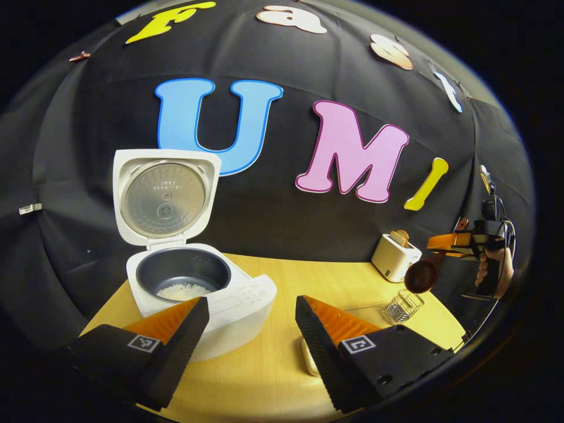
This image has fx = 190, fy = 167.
The picture puts the point at (246,193) at a depth of fifty-three centimetres.
The camera depth at the point at (263,143) is forty-six centimetres.
Looking at the point at (397,195) and the point at (153,111), the one further back is the point at (397,195).
Measured from the camera, the point at (255,203) is fifty-five centimetres away.
The distance between the lens and the point at (340,308) is forty-nine centimetres.
The depth of the point at (316,79) is thirty-eight centimetres.
The straight-line distance between the point at (153,111) and the point at (246,193) is thirty-eight centimetres.
